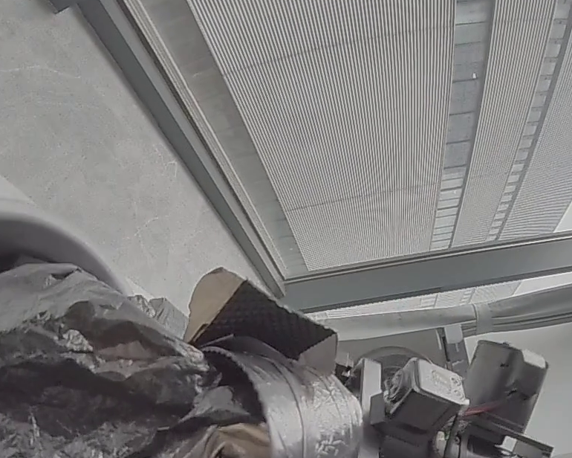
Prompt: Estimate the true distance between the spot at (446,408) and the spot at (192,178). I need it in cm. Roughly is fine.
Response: It's about 85cm.

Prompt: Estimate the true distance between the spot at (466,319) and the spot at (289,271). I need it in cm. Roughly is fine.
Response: It's about 86cm.

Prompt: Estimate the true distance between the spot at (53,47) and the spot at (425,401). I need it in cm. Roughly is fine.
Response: It's about 66cm.

